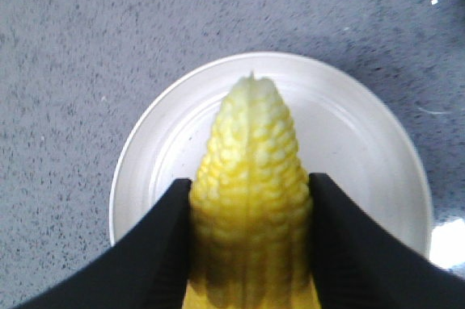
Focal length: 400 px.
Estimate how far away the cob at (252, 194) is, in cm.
10.3
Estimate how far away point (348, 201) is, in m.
0.10
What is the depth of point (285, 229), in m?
0.10
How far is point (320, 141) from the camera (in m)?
0.26
